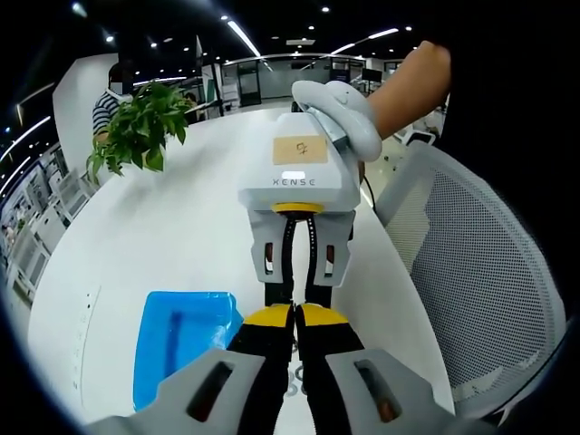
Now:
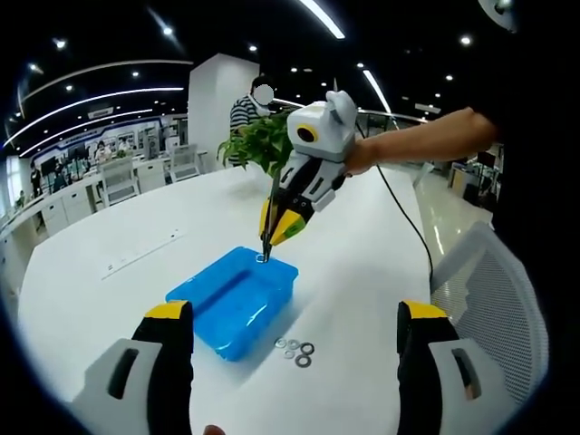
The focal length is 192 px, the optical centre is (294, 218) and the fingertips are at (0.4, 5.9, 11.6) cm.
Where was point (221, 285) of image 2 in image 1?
[165, 340]
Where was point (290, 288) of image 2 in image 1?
[235, 316]
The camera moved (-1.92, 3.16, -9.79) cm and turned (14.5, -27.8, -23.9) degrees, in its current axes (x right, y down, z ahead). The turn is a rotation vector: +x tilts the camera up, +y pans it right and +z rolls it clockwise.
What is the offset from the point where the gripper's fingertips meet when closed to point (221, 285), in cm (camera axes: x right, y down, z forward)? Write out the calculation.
Match in image 1: (165, 340)
Lens distortion: too large to triangulate
Depth ≈ 29.5 cm
Right of the camera ≈ -12.3 cm
Down from the camera ≈ 11.3 cm
From the fingertips = (right, down, depth) − fingertips = (-12.3, 11.3, 29.5) − (0.4, 5.9, 11.6) = (-12.7, 5.4, 17.9) cm
Between the fingers? no
